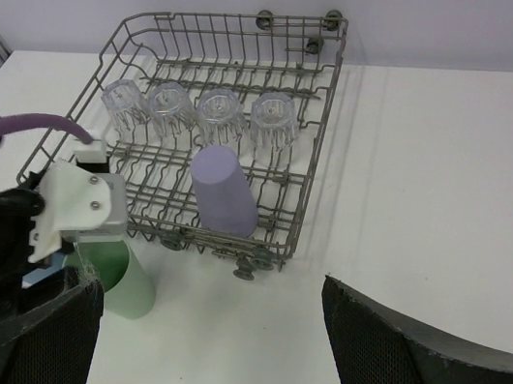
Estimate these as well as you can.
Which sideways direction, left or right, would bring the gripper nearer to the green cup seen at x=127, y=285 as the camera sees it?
left
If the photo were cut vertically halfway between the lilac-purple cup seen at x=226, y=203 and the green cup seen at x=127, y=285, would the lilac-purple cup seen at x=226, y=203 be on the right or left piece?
right
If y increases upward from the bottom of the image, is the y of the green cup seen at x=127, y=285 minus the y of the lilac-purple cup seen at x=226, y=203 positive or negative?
negative
